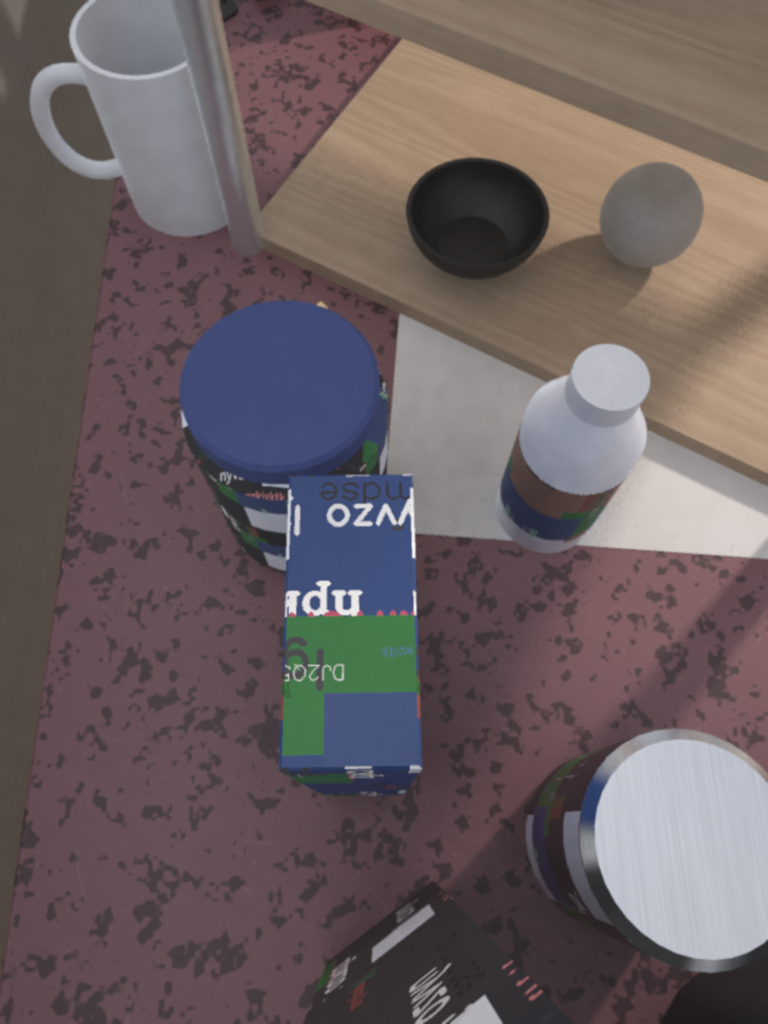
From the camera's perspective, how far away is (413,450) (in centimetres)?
42.7

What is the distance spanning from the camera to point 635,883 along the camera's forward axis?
245 millimetres

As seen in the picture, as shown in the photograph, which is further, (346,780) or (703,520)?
(703,520)

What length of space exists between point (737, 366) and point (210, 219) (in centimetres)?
32.8

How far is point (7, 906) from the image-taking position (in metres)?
0.609

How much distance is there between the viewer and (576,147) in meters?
0.499

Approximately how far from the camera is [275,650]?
384mm

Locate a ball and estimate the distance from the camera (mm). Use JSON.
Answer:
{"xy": [651, 214], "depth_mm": 415}

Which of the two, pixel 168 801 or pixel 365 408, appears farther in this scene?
pixel 168 801

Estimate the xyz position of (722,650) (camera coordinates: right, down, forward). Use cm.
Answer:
(17.1, 7.0, 38.5)

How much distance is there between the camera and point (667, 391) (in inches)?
16.88

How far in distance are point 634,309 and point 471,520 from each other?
0.164 m

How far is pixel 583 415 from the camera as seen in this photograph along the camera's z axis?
298 mm

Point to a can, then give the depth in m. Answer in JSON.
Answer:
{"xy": [659, 847], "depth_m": 0.249}

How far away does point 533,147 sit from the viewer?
49.9 cm

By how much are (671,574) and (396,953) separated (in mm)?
246

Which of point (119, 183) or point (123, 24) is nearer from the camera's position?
point (123, 24)

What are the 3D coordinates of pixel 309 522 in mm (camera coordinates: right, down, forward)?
(-22, 3, 221)
